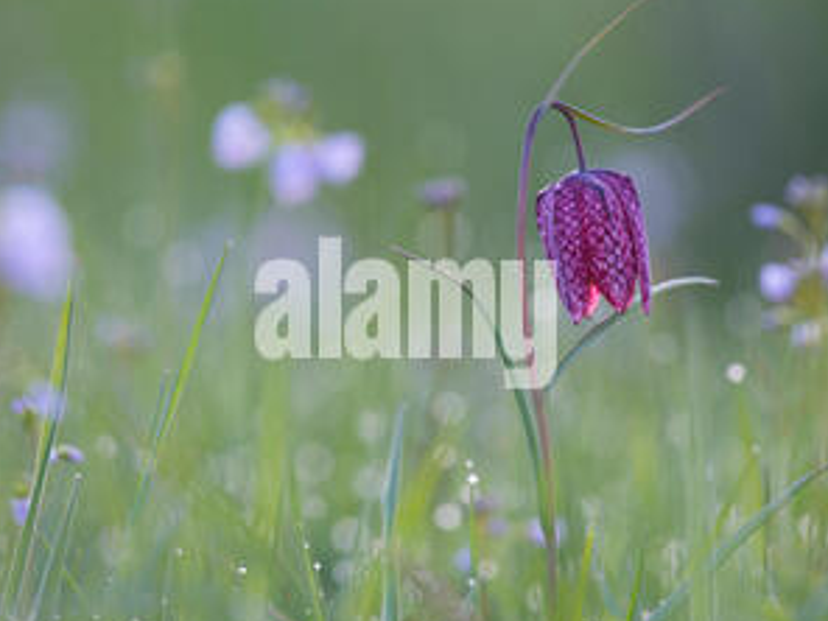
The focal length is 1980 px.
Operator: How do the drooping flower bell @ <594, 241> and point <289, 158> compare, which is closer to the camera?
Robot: The drooping flower bell @ <594, 241>
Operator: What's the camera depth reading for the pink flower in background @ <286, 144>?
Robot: 66.9 centimeters
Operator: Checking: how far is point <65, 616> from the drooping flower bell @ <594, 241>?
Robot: 15.4 centimeters
